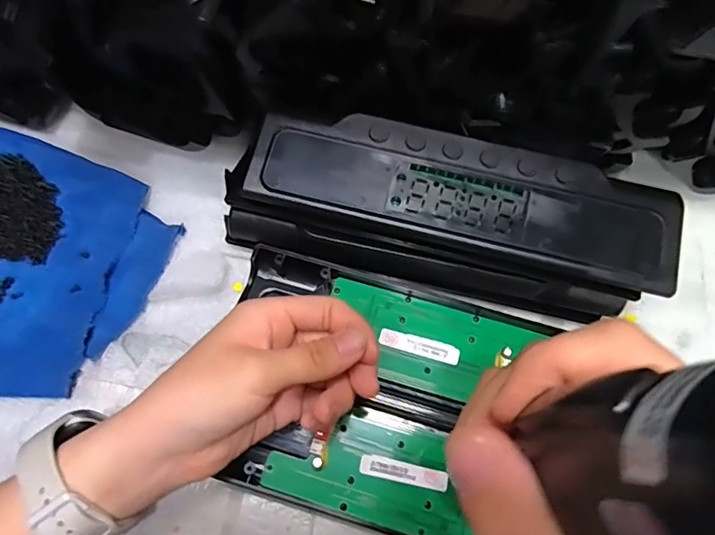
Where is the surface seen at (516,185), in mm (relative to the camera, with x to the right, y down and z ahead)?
(90, -47, 290)

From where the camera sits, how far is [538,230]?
28.3 centimetres

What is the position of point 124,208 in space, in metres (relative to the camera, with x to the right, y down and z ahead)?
(-0.159, -0.040, 0.348)

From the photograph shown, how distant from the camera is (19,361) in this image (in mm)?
302

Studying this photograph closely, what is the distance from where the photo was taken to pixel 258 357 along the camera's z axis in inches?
9.31

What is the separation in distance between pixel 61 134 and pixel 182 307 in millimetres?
168

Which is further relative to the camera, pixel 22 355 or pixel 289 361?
pixel 22 355

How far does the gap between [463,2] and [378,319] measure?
18.3 cm

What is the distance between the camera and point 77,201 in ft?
1.13

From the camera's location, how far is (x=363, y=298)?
323mm

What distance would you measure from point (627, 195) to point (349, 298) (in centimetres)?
17.3

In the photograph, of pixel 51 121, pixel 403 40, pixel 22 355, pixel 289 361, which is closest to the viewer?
pixel 289 361

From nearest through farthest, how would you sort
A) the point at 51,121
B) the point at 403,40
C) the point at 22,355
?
the point at 403,40
the point at 22,355
the point at 51,121

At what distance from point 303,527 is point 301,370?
10.3cm

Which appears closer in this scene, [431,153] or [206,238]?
[431,153]

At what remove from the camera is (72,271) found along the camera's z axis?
32.6 cm

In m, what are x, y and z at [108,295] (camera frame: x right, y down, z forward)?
(-0.159, 0.018, 0.325)

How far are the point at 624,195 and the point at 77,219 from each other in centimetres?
34.3

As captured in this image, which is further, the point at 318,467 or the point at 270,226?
the point at 270,226

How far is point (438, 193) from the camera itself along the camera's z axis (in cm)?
28.7

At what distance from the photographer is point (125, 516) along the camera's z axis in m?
0.24

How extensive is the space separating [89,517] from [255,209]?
177 mm

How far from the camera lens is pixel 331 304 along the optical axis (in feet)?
0.91
